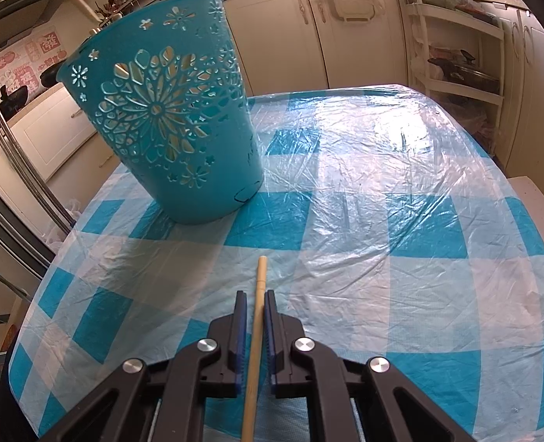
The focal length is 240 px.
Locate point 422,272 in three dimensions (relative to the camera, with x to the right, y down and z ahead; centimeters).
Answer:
(8.8, 2.7, 11.7)

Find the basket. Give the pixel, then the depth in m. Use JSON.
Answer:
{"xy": [175, 127], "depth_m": 0.129}

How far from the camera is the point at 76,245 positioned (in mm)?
220

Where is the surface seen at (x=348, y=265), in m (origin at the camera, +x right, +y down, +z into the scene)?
(0.045, 0.026, 0.134)

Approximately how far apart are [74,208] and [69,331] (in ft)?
2.83

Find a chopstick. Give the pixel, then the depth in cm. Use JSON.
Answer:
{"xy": [254, 353], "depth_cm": 10.6}

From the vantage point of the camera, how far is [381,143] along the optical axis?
20.9 centimetres

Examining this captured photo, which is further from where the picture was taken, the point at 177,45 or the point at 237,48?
the point at 237,48

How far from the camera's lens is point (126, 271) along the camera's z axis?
0.564ft

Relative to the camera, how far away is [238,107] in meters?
0.15

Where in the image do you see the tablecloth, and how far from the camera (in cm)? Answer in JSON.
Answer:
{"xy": [392, 221], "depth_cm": 14.7}

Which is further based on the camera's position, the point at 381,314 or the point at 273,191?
the point at 273,191

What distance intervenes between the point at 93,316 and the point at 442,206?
285 mm

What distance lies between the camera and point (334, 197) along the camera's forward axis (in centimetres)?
17.5

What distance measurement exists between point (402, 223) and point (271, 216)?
9.4cm

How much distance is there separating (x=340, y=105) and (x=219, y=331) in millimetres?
300

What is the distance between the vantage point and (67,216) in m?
0.48

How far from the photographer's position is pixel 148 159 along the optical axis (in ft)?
0.45

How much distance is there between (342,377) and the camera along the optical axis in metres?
0.06

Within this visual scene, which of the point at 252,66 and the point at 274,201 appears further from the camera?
the point at 252,66
